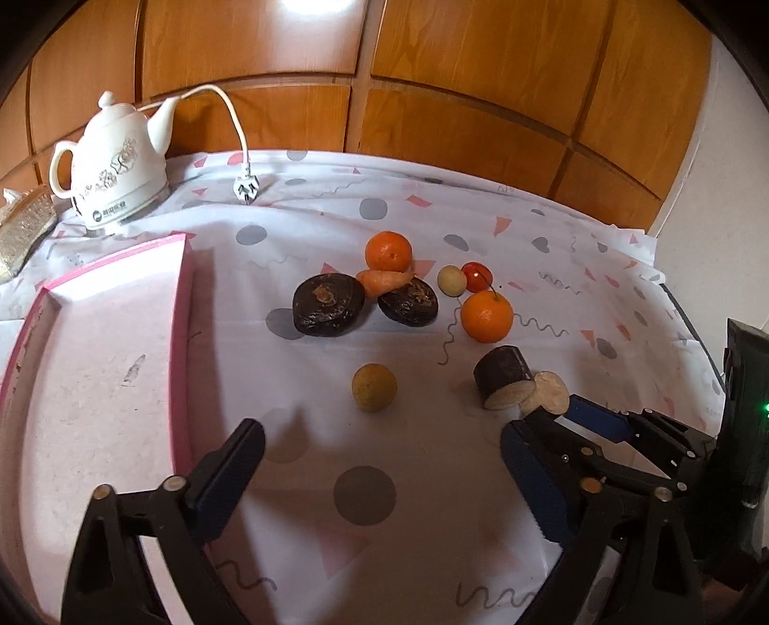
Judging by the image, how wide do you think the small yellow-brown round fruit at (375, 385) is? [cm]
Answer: about 2.4 centimeters
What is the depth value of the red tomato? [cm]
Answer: about 24.8 centimeters
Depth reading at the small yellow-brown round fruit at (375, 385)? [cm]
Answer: about 15.3 centimeters
